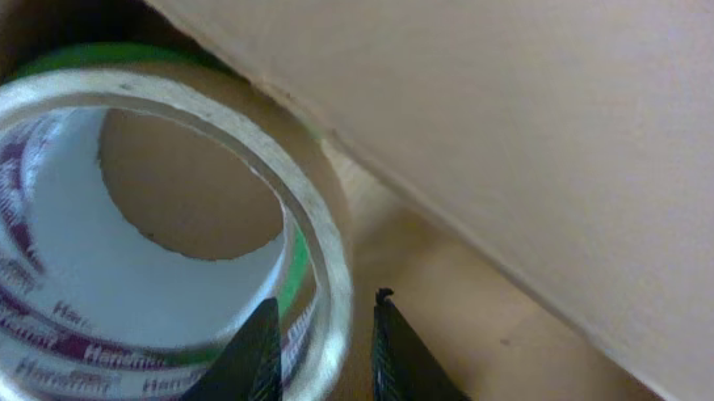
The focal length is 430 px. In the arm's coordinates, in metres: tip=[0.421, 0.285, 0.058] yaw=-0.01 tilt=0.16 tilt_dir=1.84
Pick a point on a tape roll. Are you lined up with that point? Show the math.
Tape roll: pixel (184, 93)
Spot straight below the gripper: (327, 319)
Offset right in the image: about -0.024 m
Offset up in the image: about 0.051 m
Image right, in the arm's axes = (cos(yaw), sin(yaw)) = (cos(-0.01), sin(-0.01)) = (1.000, -0.010)
Image up, in the arm's axes = (-sin(yaw), cos(yaw)) = (0.010, 1.000)
Move = offset right * image right + offset up * image up = -0.024 * (1.000, -0.010) + 0.051 * (0.010, 1.000) = (-0.023, 0.051) m
Goal = tip + move = (0.421, 0.285) + (-0.023, 0.051) = (0.398, 0.336) m
Length of the move = sqrt((-0.023)^2 + 0.051^2) = 0.056 m
Lined up (within 0.02 m)? 0.056 >= 0.02, so no
